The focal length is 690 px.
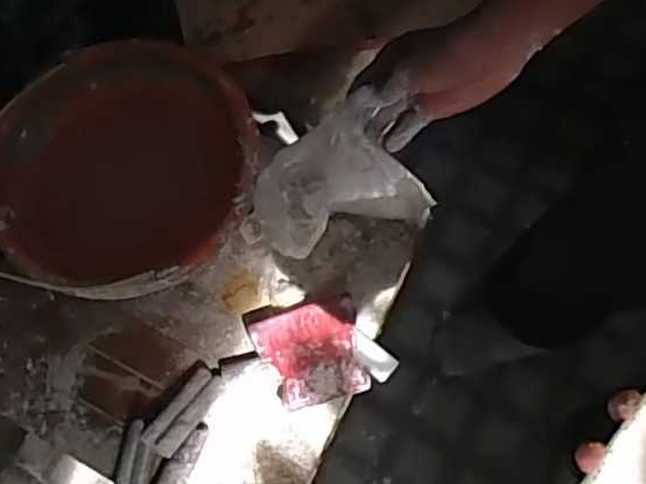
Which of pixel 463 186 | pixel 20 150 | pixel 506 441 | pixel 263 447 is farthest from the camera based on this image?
pixel 463 186

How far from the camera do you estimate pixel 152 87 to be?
70.4 cm

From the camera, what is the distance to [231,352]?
2.603 ft

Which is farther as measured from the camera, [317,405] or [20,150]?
[317,405]

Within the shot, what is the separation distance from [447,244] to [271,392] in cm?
61.4

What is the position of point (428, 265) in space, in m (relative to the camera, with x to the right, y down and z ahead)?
(0.187, 0.041, 1.266)

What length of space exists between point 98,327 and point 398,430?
22.71 inches

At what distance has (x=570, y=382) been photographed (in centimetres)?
115.4

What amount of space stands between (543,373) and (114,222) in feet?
2.51

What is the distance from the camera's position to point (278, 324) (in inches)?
30.21

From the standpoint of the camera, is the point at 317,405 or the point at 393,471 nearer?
the point at 317,405

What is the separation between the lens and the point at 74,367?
0.78 meters

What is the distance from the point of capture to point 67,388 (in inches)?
30.28

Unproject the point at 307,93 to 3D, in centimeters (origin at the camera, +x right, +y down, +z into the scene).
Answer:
(-2.0, -18.7, 85.7)

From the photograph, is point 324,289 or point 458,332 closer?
point 324,289

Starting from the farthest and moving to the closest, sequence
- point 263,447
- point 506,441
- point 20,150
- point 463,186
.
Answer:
point 463,186, point 506,441, point 263,447, point 20,150

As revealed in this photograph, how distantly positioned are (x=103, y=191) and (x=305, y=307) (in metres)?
0.26

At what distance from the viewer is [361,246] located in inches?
32.52

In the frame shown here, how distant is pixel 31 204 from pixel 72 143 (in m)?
0.08

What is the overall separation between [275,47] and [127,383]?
1.364ft

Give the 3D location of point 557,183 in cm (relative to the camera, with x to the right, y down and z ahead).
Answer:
(42.3, -10.8, 129.3)

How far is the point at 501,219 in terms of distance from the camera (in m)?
1.28

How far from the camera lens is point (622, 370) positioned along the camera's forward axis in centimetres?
113.9
